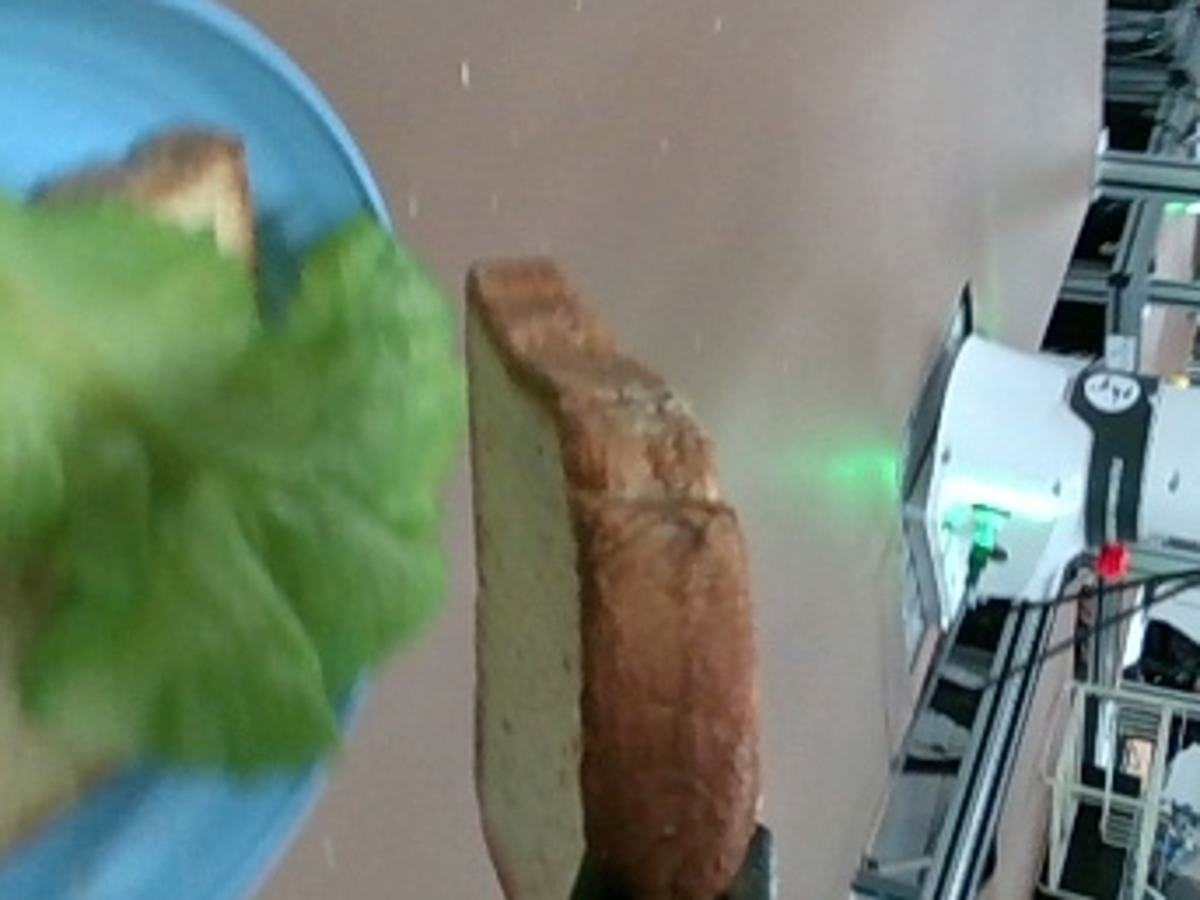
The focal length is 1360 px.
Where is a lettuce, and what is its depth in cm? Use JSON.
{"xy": [215, 474], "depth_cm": 26.4}
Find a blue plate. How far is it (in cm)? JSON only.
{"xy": [61, 54], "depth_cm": 24.8}
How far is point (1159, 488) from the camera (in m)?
0.931
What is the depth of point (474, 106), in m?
0.388
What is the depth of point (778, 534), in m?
0.693
